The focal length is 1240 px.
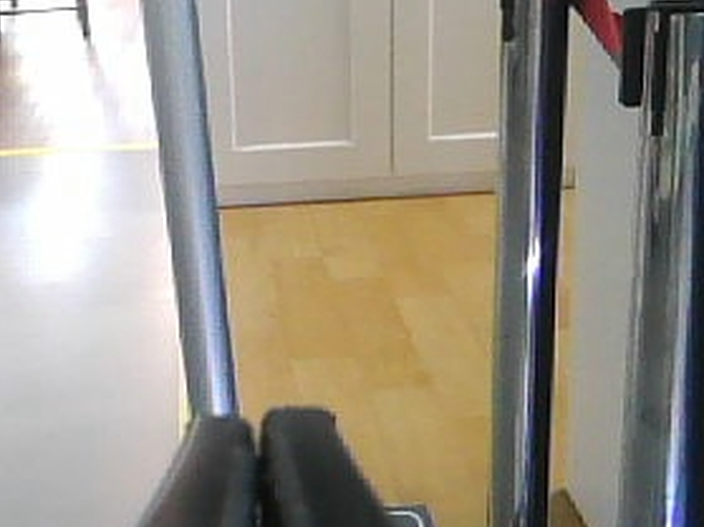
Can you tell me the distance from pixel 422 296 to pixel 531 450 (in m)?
1.018

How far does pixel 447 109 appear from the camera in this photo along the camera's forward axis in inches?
101.10

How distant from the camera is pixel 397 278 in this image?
2289 mm

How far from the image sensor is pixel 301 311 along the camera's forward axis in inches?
86.16

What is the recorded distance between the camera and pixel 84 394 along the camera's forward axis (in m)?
2.178

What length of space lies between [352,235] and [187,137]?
1954 mm

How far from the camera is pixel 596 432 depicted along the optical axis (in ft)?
5.369

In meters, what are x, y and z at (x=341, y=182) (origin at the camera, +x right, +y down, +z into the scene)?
(-0.023, -0.170, 2.613)

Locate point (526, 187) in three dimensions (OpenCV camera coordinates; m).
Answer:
(0.152, -0.067, 1.104)

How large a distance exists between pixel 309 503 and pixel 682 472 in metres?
0.871

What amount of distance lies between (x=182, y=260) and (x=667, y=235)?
1.314 ft

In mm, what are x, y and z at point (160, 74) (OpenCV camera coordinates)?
(-87, -85, 547)

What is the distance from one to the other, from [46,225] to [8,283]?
0.369 metres

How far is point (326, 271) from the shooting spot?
7.657 feet

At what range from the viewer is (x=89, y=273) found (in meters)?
2.691

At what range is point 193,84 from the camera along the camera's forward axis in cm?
53.1

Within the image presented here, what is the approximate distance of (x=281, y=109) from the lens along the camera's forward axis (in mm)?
2541
